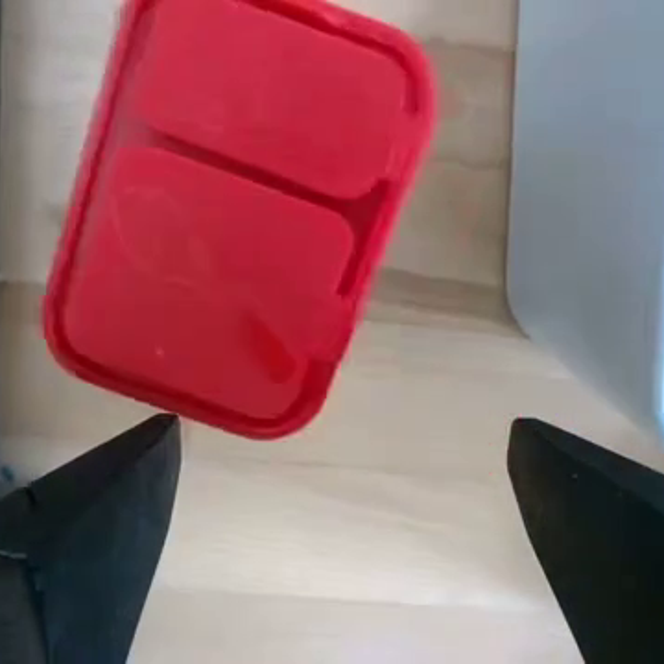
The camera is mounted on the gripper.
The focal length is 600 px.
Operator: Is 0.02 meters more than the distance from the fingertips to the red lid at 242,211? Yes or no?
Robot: no
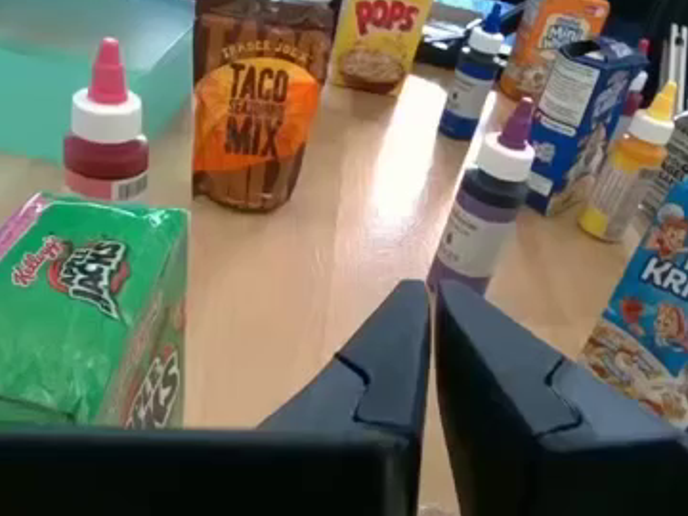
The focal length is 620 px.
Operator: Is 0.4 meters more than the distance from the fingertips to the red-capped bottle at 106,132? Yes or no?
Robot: yes
